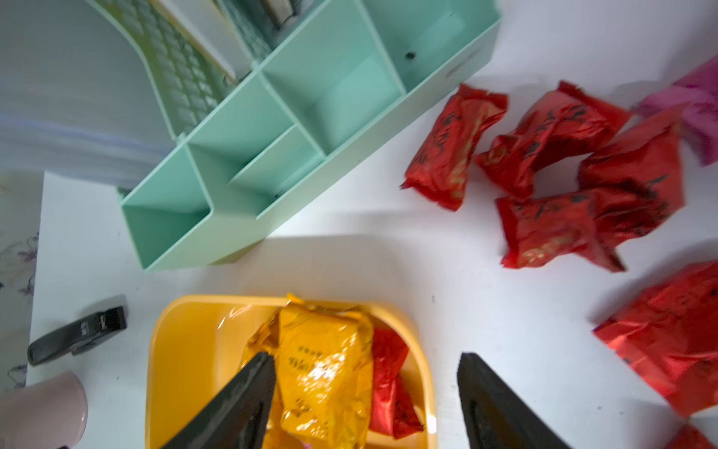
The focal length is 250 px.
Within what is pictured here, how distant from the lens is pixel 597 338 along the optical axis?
18.4 centimetres

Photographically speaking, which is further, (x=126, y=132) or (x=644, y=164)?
(x=126, y=132)

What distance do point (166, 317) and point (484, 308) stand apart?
0.277 m

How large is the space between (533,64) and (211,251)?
1.046ft

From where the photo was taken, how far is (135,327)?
1.014 feet

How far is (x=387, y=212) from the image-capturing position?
0.770 ft

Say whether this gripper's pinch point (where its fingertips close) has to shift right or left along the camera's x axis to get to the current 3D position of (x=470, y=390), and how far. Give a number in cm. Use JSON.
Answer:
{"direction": "right", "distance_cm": 3.7}

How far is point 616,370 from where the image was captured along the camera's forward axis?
180mm

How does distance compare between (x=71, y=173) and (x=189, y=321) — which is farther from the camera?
(x=189, y=321)

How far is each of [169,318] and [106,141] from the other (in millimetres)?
150

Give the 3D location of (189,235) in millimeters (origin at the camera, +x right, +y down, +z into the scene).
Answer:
(-130, 8, 193)

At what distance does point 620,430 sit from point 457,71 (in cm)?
27.4

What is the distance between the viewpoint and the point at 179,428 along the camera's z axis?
23.2 centimetres

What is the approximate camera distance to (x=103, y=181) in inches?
8.12

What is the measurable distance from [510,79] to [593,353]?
21.1cm

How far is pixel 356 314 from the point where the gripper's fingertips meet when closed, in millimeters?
60

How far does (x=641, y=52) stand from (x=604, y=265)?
0.534 ft

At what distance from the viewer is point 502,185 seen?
0.596 feet

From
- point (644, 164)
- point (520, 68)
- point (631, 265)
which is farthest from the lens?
point (520, 68)

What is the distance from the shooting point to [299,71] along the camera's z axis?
20.1cm

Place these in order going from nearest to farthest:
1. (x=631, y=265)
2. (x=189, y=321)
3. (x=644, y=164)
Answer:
(x=644, y=164) < (x=631, y=265) < (x=189, y=321)

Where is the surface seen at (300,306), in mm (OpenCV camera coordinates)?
(-37, 49, 160)

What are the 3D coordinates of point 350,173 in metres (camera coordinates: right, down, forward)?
(-0.008, -0.046, 0.249)

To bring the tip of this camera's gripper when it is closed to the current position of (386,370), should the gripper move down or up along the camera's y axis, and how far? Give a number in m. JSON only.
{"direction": "down", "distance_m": 0.046}

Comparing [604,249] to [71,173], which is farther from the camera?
[71,173]

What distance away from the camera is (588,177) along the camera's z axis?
0.157m

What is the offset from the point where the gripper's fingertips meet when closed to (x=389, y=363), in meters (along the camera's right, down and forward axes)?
(0.022, 0.043, 0.086)
